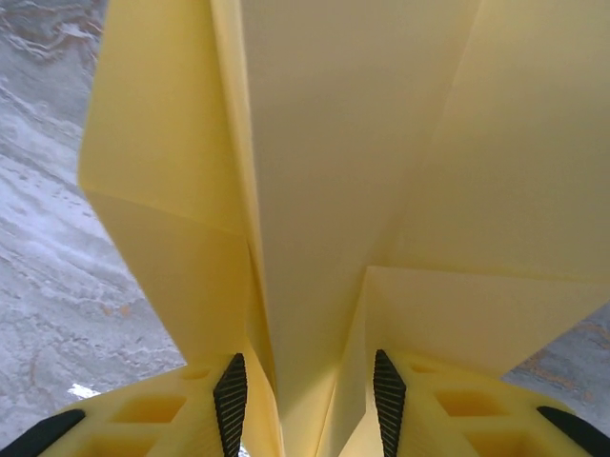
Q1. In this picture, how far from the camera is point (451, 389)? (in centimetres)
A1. approx. 7.1 centimetres

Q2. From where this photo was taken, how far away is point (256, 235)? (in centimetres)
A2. approx. 10.3 centimetres

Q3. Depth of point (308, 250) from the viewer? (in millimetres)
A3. approx. 97 millimetres

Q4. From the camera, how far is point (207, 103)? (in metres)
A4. approx. 0.106 metres

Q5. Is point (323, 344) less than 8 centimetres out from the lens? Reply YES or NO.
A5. NO

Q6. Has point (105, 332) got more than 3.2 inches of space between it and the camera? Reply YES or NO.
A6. YES

